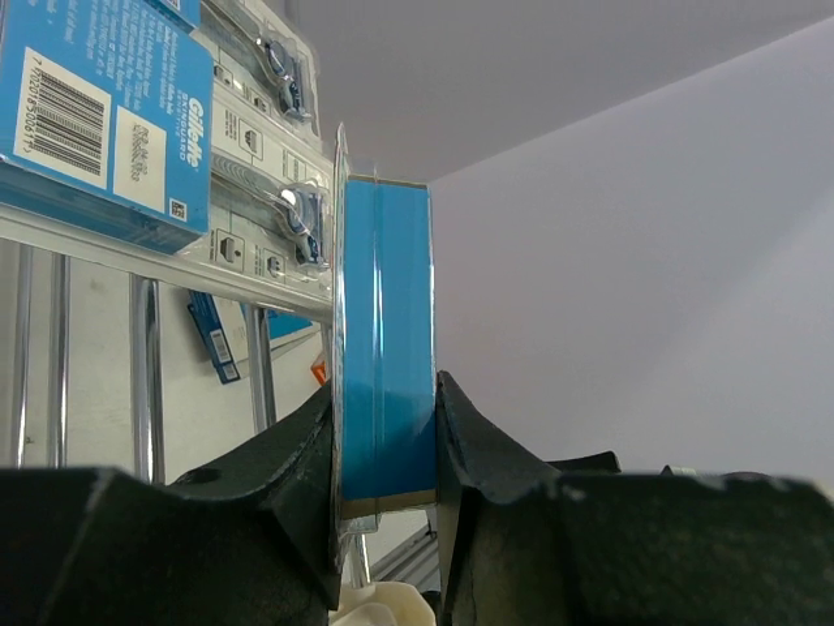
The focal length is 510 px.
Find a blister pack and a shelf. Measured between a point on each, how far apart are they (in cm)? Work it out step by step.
Blister pack: at (385, 300), depth ≈ 12.2 cm
Shelf: at (146, 352), depth ≈ 18.4 cm
Offset in the image plane ≈ 9.1 cm
Depth offset = 18.4 − 12.2 = 6.2 cm
Distance = √(offset in the image plane² + depth offset²) = √(9.1² + 6.2²) = 11.0 cm
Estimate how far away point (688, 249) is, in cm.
90.9
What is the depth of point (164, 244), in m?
0.18
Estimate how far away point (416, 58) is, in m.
0.70
